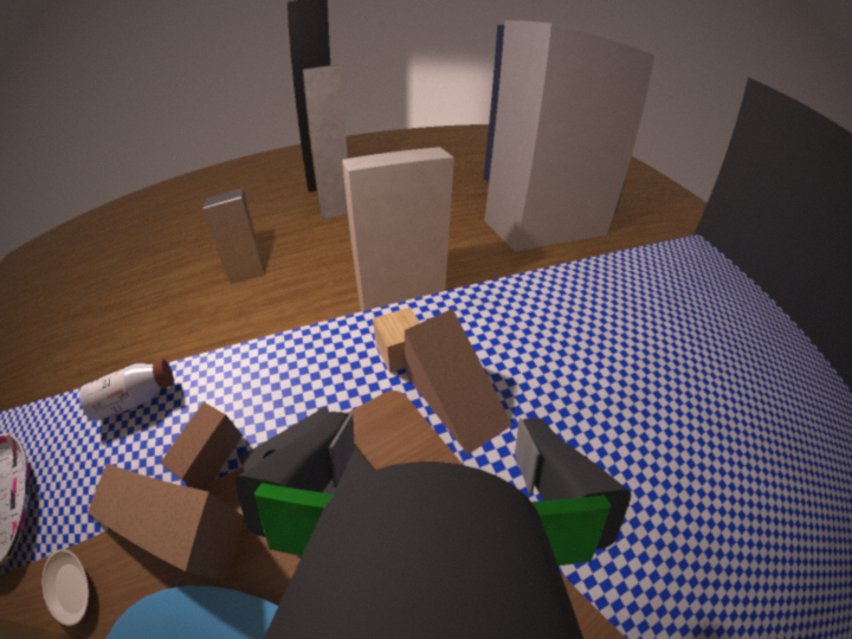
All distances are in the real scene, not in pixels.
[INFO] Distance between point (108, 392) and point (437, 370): 35.3 centimetres
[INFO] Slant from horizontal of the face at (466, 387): 33 degrees
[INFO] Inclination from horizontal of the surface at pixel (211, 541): 90 degrees
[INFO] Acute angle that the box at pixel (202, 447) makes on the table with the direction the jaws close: 73 degrees
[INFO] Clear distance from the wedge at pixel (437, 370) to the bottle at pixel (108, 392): 25.8 centimetres
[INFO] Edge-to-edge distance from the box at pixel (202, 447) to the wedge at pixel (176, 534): 0.7 centimetres
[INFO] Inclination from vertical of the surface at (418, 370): 1 degree
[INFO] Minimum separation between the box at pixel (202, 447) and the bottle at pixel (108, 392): 7.8 centimetres
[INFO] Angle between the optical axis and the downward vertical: 45 degrees
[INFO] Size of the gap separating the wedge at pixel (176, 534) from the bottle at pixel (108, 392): 5.4 centimetres
